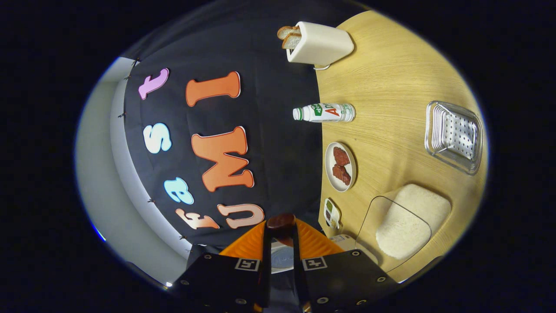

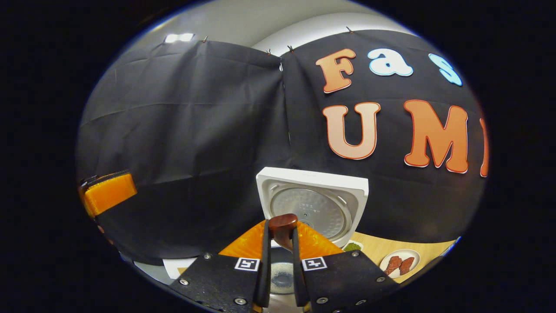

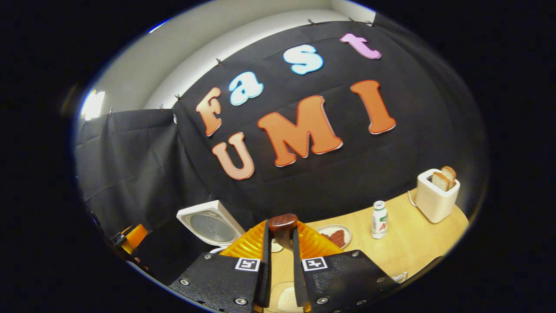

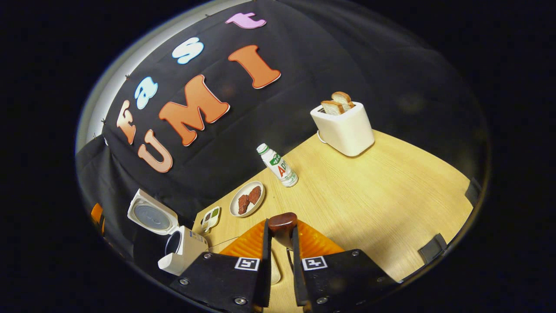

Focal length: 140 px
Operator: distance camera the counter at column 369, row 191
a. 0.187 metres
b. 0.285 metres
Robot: b.
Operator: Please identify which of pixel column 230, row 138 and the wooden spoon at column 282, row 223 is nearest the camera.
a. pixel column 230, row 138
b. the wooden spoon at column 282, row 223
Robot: b.
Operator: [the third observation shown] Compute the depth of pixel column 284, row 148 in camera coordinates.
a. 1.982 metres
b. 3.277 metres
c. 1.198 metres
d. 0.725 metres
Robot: d.
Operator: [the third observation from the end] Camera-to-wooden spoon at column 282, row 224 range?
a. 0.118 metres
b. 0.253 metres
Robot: a.
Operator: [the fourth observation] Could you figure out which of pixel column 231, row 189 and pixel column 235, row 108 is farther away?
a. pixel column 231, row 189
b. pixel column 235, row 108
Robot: a.
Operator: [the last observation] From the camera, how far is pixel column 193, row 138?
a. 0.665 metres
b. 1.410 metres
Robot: a.
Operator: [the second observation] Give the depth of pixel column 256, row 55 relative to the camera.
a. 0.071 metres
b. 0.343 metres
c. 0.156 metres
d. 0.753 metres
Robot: d.
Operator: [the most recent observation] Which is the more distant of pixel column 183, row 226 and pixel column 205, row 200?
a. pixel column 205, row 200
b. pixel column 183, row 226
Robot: a.
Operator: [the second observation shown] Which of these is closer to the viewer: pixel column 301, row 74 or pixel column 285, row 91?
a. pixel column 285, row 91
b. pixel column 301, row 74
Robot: b.
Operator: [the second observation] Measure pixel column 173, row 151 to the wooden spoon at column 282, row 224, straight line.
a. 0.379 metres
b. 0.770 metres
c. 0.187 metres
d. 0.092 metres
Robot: b.
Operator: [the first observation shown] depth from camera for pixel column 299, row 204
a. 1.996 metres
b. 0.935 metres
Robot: b.
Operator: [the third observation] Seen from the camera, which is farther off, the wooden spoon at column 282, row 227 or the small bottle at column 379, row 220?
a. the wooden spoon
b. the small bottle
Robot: b.
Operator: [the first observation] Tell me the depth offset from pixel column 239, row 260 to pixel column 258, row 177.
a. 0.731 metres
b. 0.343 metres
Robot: a.
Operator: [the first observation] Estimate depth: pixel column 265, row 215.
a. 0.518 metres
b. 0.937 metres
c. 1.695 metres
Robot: b.
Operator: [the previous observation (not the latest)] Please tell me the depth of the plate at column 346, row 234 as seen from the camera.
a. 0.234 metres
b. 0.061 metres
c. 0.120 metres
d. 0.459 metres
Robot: d.
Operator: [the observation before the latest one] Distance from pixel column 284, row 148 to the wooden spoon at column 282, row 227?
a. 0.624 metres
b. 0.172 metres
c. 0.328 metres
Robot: a.
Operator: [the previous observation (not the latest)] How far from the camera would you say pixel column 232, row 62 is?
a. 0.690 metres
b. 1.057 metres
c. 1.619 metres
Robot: a.
